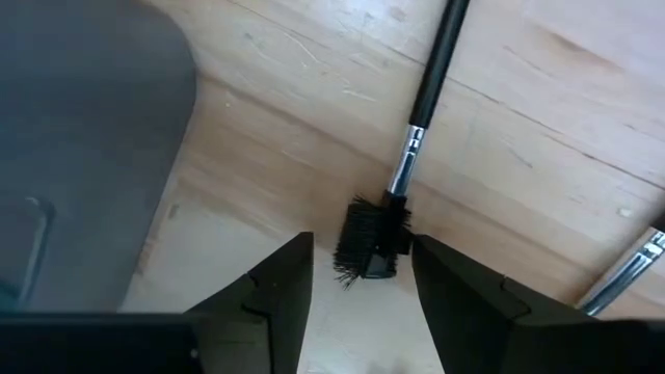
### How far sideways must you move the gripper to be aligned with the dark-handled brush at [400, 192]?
Right by 1.0 centimeters

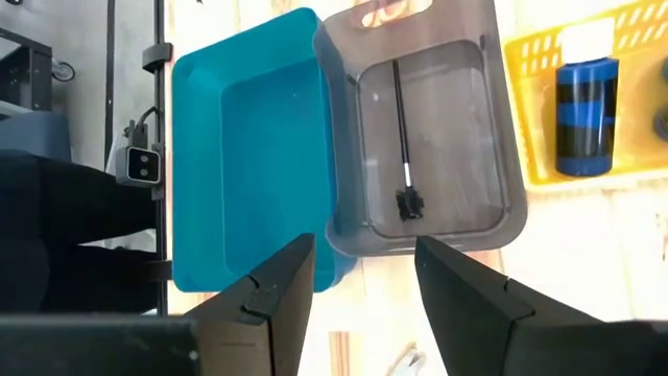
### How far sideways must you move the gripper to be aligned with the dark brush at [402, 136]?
Right by 5.4 centimeters

